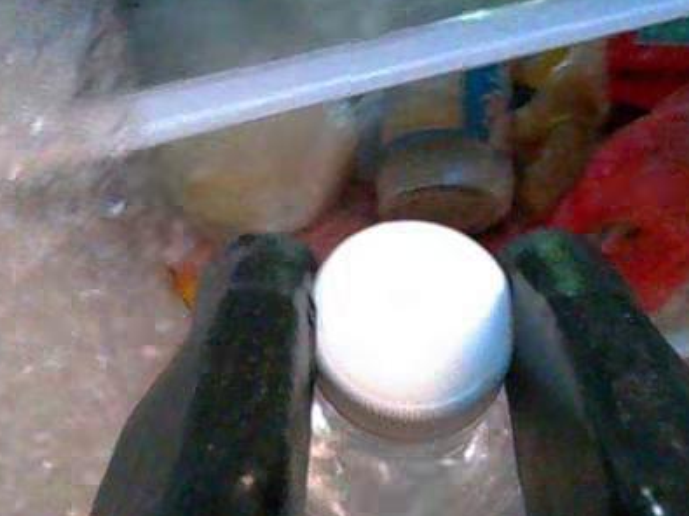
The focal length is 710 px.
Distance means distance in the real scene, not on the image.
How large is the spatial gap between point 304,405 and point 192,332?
14mm

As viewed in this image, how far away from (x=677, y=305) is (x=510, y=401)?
1.070ft

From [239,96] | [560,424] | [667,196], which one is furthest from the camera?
[667,196]

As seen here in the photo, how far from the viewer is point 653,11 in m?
0.270

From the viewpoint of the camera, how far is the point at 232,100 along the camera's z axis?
0.260m

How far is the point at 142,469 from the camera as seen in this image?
0.062m

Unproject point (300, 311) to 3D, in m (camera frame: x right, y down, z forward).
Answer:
(-0.005, 0.006, 0.081)

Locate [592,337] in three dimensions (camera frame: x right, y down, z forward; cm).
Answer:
(2.5, 0.8, 7.0)

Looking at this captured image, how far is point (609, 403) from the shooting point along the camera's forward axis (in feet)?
0.210

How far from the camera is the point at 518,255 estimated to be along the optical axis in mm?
90

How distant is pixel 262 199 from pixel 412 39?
0.482 feet

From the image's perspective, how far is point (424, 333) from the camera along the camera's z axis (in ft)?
0.275

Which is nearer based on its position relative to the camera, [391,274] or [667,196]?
[391,274]

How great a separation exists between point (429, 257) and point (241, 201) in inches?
12.00

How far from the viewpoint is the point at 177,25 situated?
1.260 feet

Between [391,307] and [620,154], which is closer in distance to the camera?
[391,307]

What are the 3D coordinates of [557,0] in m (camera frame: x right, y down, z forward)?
(0.085, -0.102, 0.277)

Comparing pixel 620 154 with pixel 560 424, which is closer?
pixel 560 424

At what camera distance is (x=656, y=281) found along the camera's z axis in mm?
363

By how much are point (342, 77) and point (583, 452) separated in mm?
216

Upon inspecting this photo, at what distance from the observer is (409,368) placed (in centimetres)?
8.3

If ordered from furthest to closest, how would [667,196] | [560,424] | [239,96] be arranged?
[667,196], [239,96], [560,424]
